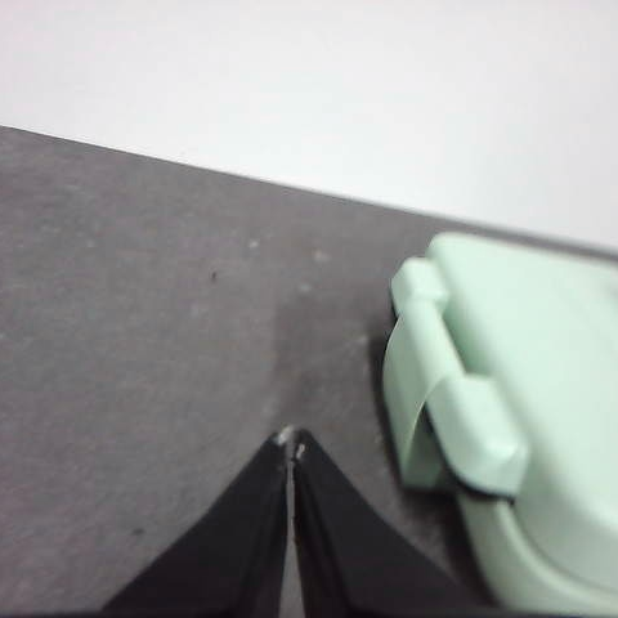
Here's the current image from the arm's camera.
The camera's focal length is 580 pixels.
How far to the side of the end effector does the lid lie?
[a] left: 11.4 cm
[b] right: 11.4 cm

b

How much further along its pointing direction must the tool tip go to reach the level of the lid?
[a] 5.7 cm
[b] 2.8 cm
[c] 22.9 cm
[d] 11.4 cm

d

